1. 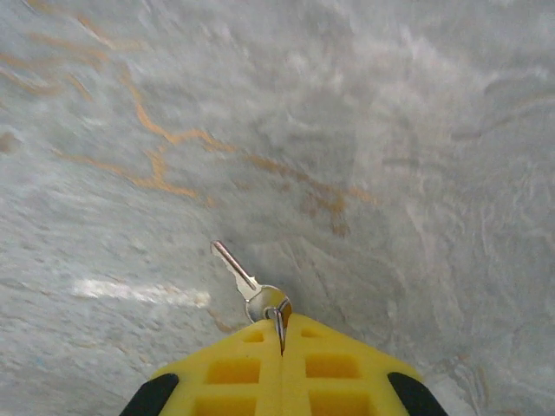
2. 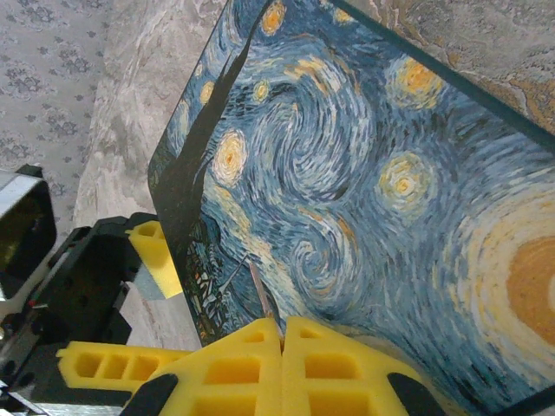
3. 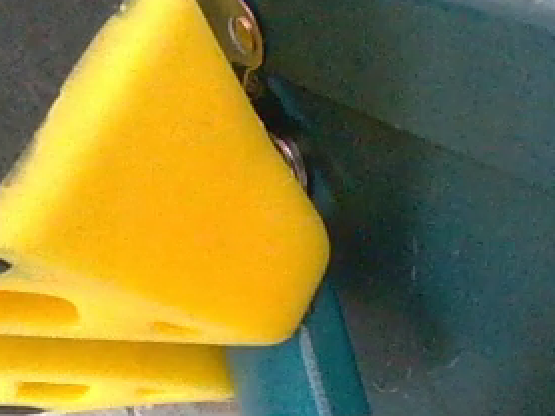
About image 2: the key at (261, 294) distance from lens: 0.112 m
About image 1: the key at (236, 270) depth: 0.100 m
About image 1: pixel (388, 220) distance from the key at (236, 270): 0.046 m
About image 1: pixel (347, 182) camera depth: 0.094 m
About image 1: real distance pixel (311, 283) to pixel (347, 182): 0.032 m
